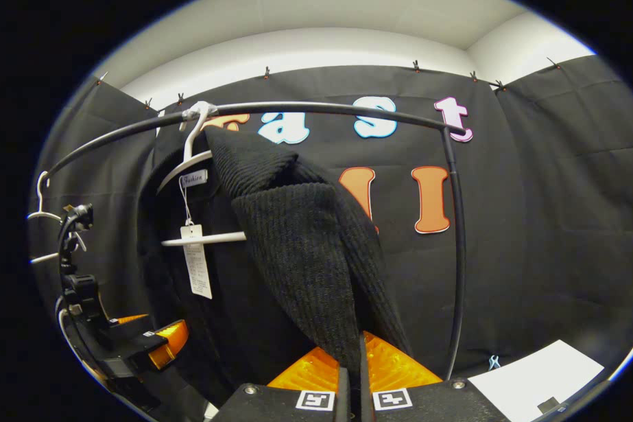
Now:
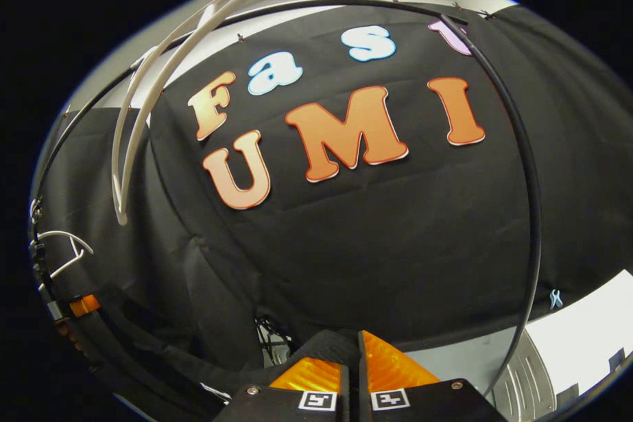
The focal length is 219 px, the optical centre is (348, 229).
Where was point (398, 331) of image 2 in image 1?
hidden
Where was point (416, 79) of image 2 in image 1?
[403, 165]
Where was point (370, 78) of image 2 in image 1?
[364, 157]
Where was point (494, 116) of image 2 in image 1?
[462, 208]
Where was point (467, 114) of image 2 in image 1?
[438, 204]
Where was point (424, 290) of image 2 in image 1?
hidden
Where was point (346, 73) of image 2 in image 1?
[346, 146]
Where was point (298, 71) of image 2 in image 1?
[305, 132]
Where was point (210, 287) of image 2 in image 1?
hidden
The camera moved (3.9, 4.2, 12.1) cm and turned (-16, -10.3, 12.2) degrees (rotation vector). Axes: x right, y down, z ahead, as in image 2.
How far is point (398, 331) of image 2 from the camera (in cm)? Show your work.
Match in image 1: hidden, so can't triangulate
Estimated depth: about 101.1 cm
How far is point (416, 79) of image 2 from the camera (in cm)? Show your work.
Match in image 1: (403, 165)
Lens distortion: too large to triangulate
Estimated depth: about 61.0 cm
